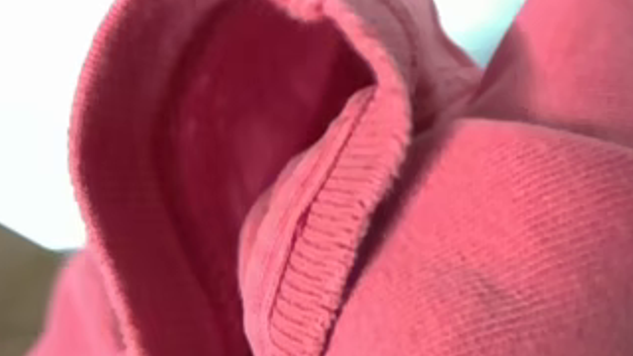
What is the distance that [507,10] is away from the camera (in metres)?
0.23

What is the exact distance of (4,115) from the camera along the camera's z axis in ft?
1.41

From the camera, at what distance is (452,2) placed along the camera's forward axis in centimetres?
23.3

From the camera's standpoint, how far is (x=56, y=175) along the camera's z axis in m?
0.48

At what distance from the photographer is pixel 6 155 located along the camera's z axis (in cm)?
47.8

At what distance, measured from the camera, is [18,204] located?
554 millimetres
